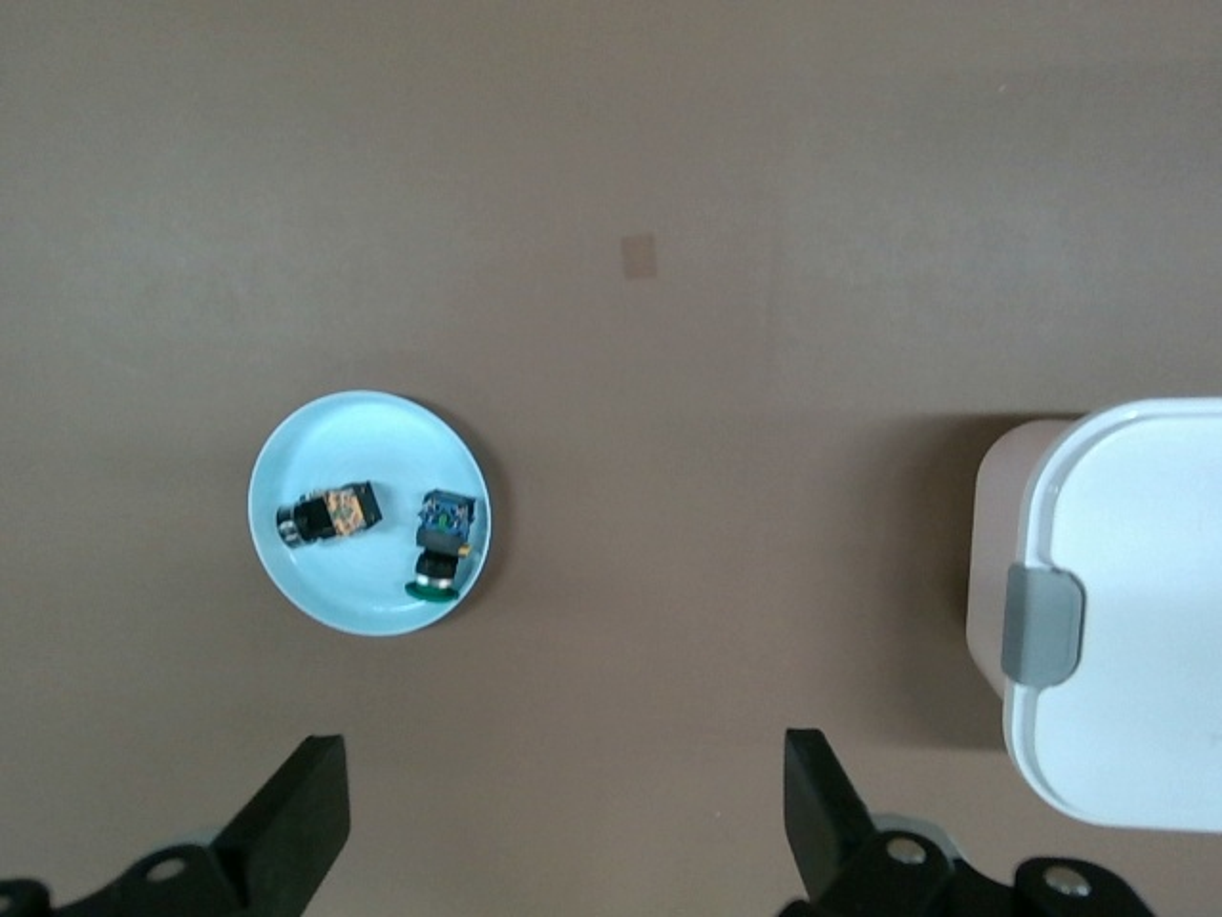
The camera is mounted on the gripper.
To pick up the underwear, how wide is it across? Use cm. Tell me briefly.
The camera can't see the underwear from here.
